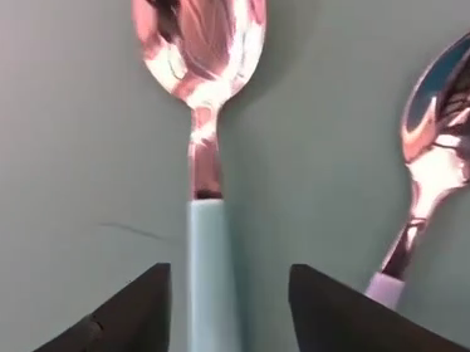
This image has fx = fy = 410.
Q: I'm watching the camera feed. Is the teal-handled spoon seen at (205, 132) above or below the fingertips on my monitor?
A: above
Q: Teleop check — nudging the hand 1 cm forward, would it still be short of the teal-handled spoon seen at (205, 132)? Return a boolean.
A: true
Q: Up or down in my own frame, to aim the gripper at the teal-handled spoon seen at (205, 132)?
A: up
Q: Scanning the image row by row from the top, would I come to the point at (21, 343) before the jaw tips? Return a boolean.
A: false
